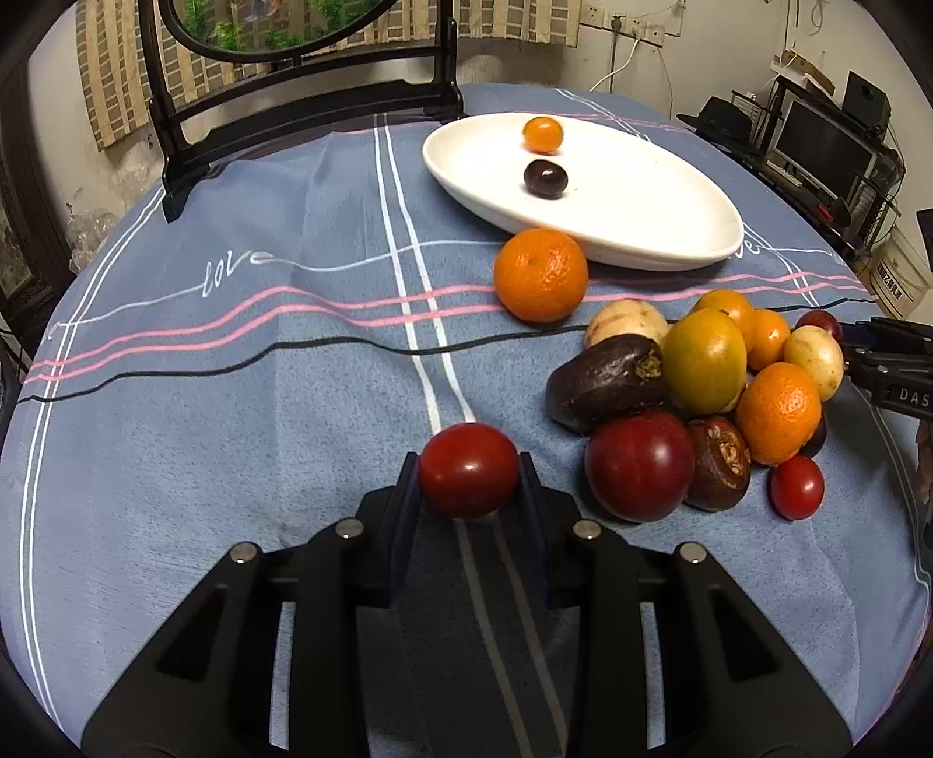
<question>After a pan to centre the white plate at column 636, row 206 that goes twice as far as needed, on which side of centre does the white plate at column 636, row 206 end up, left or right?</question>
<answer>left</answer>
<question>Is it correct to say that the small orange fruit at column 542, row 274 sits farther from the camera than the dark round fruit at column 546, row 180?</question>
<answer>no</answer>
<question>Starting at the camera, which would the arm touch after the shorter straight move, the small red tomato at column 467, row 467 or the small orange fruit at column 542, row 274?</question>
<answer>the small red tomato</answer>
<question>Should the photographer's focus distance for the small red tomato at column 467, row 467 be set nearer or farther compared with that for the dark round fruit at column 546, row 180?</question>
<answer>nearer</answer>
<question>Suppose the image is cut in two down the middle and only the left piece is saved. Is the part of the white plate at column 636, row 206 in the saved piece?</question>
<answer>no</answer>
